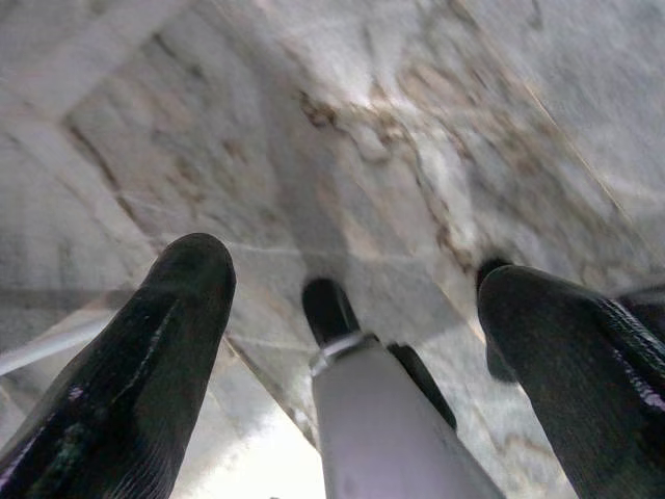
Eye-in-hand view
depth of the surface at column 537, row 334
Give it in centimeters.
8.0
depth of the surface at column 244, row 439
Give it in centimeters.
64.0
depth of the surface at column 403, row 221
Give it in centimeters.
66.2
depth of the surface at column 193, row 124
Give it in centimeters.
64.8
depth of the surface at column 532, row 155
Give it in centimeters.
67.5
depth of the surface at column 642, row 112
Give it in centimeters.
68.8
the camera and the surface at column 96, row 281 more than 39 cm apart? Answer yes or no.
yes
